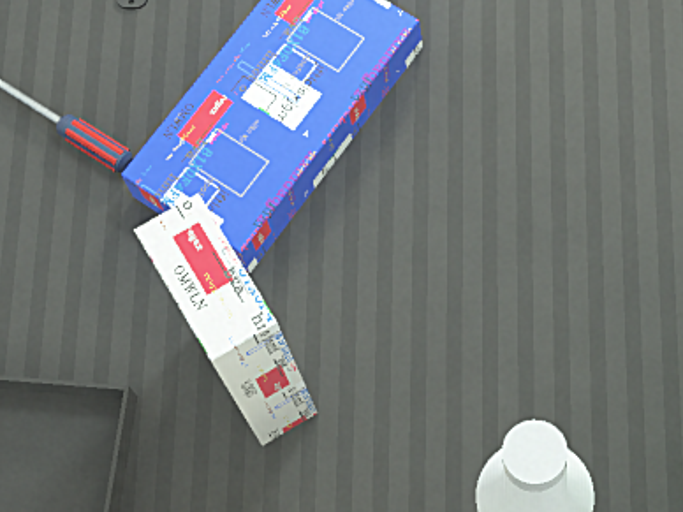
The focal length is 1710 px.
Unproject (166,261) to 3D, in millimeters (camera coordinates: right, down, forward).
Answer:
(-91, 3, 892)

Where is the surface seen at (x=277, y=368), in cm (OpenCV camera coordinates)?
(-3.5, 6.1, 93.3)

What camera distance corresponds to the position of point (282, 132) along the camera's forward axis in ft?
3.493

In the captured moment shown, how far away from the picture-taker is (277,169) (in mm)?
1056

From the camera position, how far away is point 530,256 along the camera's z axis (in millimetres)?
1058

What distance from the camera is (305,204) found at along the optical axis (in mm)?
1086

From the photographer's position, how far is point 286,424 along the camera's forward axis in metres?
1.023

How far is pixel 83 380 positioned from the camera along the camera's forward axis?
106.1cm

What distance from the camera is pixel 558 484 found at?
799 millimetres

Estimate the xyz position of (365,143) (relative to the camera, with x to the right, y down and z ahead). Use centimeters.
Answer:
(1.5, -7.2, 109.7)

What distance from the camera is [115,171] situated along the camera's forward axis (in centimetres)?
110.1

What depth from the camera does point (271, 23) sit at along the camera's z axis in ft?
3.584
